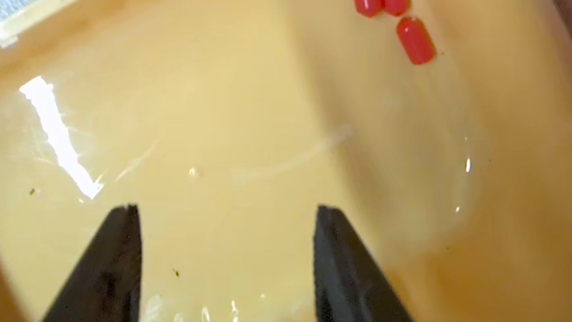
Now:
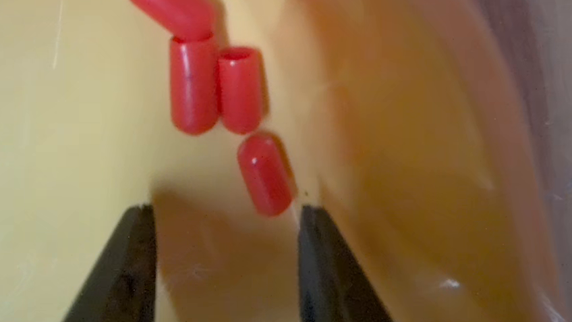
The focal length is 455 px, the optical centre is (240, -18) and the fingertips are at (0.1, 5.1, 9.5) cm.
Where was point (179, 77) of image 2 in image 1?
out of view
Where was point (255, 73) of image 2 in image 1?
out of view
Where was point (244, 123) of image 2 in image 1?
[398, 9]
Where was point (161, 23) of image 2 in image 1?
out of view
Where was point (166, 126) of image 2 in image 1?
[353, 13]
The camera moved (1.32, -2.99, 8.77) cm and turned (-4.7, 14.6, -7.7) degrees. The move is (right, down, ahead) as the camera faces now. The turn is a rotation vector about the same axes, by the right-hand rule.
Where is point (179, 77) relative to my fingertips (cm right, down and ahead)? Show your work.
Match in image 1: out of view, so can't triangulate
Depth ≈ 10.0 cm
Right of the camera ≈ -1.3 cm
Down from the camera ≈ 1.9 cm
Offset = (right, down, depth) - fingertips = (-1.3, 1.9, 10.0) - (0.1, 5.1, 9.5) = (-1.4, -3.2, 0.5) cm
Between the fingers? no
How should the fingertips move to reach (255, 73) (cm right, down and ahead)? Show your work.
Match in image 1: out of view, so can't triangulate
Depth ≈ 10.4 cm
Right of the camera ≈ 0.4 cm
Down from the camera ≈ 1.9 cm
Offset = (right, down, depth) - fingertips = (0.4, 1.9, 10.4) - (0.1, 5.1, 9.5) = (0.3, -3.2, 0.9) cm
Between the fingers? no
